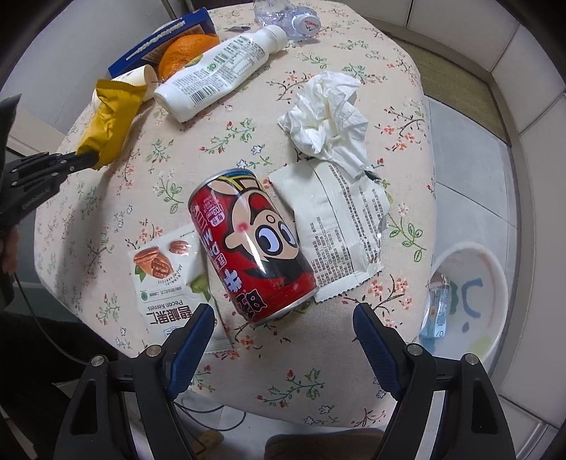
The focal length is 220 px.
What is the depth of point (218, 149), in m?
0.169
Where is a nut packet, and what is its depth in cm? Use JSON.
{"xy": [169, 278], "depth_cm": 13.7}
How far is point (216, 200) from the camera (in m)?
0.112
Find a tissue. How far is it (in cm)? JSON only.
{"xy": [325, 125], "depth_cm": 12.6}
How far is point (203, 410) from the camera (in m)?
0.389
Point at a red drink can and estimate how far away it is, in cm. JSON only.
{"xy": [260, 264], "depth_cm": 10.6}
